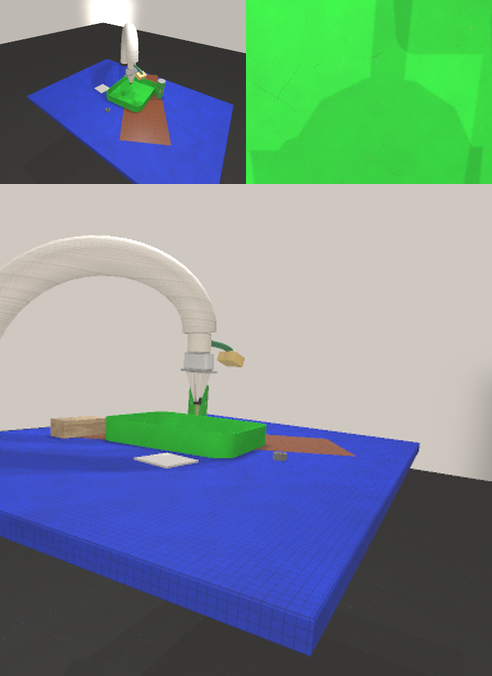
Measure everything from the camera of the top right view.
[request] Give me the range from the camera to the tray at (329, 139). Round it.
[reply] about 8 inches
[request] Give me the range from the camera to the spot at (377, 135). Round it.
[reply] about 8 inches
[request] camera to the spot at (420, 48) distance pls
Round it.
[reply] about 7 inches
[request] How far off is the spot at (387, 61) from whoever took this picture? Round it.
[reply] about 7 inches
[request] What is the depth value of the spot at (331, 119)? Round it.
[reply] about 8 inches
[request] How far apart, point to point, are the tray at (329, 139) and the spot at (420, 48)? Round it.
[reply] about 2 inches
